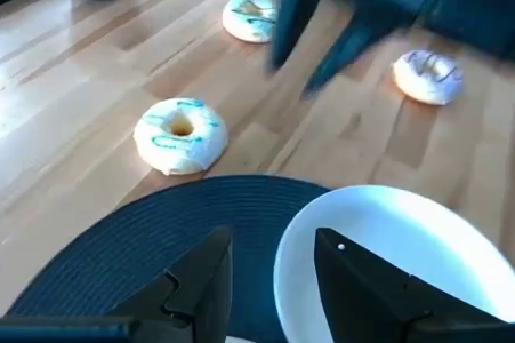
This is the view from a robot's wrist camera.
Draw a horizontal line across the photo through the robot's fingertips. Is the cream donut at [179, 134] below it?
No.

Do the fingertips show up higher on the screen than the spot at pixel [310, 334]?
Yes.

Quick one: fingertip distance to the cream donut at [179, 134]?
27.2 cm.

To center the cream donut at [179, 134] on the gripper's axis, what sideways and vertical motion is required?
Left by 7.7 cm / down by 2.4 cm.

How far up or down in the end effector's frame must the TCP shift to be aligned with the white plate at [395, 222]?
Down by 9.4 cm.

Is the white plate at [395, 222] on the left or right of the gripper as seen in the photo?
Right.

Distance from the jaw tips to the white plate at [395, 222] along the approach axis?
20.7 cm.

